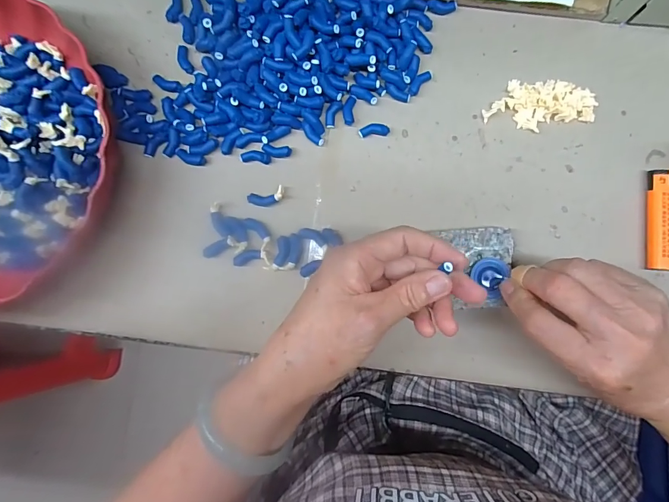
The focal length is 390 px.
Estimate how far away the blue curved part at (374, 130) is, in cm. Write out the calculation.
Edge pixels: (358, 131), (390, 129)
Actual size ~ 2.6 cm
Size in pixels = sqrt((390 - 358)**2 + (131 - 129)**2) = 32 px
Depth = focal length * actual size / size in pixels = 390 * 2.6 / 32 = 31.7 cm
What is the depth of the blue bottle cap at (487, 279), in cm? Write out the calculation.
Edge pixels: (502, 260), (487, 298)
Actual size ~ 3.1 cm
Size in pixels = sqrt((502 - 487)**2 + (298 - 260)**2) = 41 px
Depth = focal length * actual size / size in pixels = 390 * 3.1 / 41 = 29.5 cm
